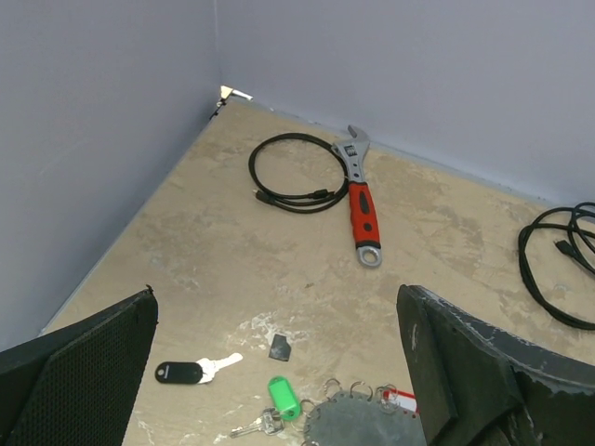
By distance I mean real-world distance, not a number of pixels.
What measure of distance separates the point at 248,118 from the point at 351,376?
433 mm

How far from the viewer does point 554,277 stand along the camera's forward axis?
532mm

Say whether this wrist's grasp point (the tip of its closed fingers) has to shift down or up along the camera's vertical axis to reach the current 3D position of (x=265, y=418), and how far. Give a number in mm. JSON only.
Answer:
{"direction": "down", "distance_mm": 171}

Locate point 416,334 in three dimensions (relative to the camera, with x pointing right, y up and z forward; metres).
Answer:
(0.038, -0.036, 0.126)

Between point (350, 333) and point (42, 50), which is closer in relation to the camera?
point (42, 50)

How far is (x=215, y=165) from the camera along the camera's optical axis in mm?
590

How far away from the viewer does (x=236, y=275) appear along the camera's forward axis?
0.489 meters

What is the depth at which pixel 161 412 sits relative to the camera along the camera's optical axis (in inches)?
15.46

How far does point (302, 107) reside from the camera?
67.8 centimetres

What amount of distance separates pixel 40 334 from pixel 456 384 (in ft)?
1.554

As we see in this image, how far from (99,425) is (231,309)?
0.366 meters

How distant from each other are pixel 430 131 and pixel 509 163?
13.3 centimetres

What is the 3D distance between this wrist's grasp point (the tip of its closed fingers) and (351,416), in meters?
0.317

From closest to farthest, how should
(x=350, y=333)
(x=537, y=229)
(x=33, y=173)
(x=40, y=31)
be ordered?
1. (x=40, y=31)
2. (x=33, y=173)
3. (x=350, y=333)
4. (x=537, y=229)

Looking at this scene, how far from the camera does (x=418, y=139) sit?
64.7 centimetres

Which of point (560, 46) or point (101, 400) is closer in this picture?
point (101, 400)

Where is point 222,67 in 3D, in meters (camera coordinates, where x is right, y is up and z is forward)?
(-0.127, 0.264, 0.679)

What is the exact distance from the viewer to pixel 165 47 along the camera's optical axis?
513 mm

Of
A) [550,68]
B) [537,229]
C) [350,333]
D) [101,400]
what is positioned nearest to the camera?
[101,400]

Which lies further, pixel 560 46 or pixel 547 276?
pixel 547 276

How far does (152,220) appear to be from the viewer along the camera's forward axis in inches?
20.64

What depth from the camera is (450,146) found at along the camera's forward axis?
25.05 inches

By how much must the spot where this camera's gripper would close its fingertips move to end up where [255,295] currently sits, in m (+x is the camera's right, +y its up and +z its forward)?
(-0.045, -0.060, 0.328)

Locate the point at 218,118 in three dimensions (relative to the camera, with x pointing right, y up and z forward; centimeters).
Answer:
(-12.8, 17.0, 65.3)

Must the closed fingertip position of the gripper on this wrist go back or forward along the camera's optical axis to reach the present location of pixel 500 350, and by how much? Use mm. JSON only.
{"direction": "back", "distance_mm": 65}

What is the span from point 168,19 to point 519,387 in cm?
55.6

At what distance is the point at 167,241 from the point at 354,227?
0.242 metres
